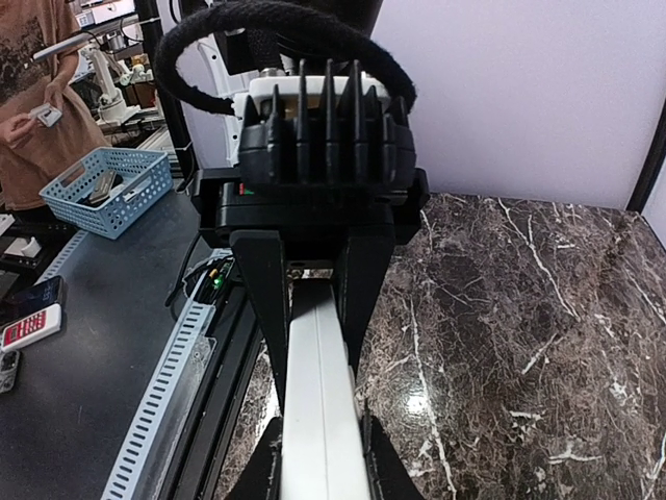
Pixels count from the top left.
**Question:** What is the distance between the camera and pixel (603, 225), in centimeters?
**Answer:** About 53.1 centimeters.

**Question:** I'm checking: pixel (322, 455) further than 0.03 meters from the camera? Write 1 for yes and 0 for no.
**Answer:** 1

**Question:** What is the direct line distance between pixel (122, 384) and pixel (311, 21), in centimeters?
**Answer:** About 46.4 centimeters.

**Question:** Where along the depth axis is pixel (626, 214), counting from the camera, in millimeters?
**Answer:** About 550 millimeters.

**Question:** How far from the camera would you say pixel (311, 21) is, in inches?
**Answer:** About 2.4 inches.

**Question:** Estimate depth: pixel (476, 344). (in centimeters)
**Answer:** About 39.7 centimeters.

